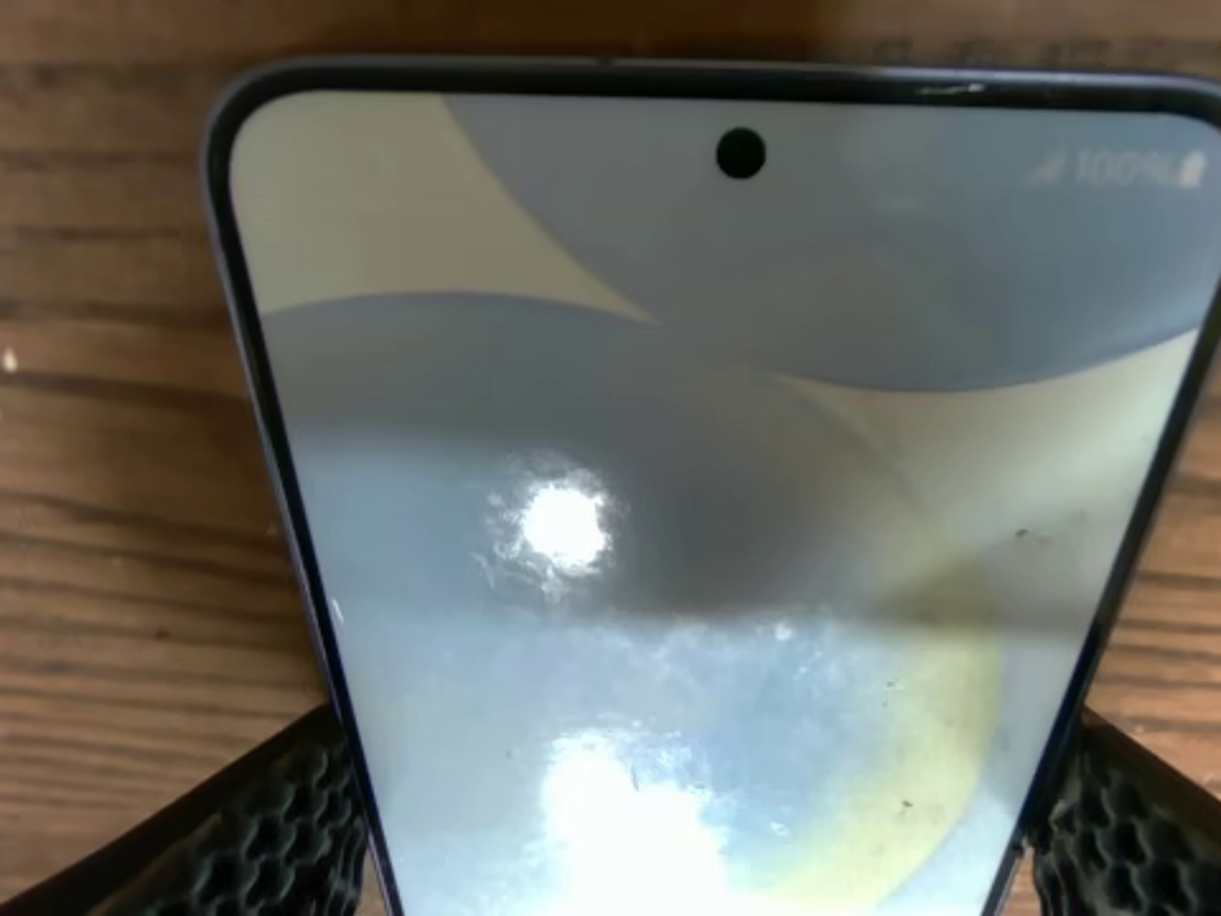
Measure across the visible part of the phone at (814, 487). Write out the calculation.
Real span ≈ 7.8 cm
Endpoints: (278, 487), (1161, 487)
Span in pixels = 1161 − 278 = 883 px
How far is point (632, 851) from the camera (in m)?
0.095
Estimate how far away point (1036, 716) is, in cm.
8.5
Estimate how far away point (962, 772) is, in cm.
8.8
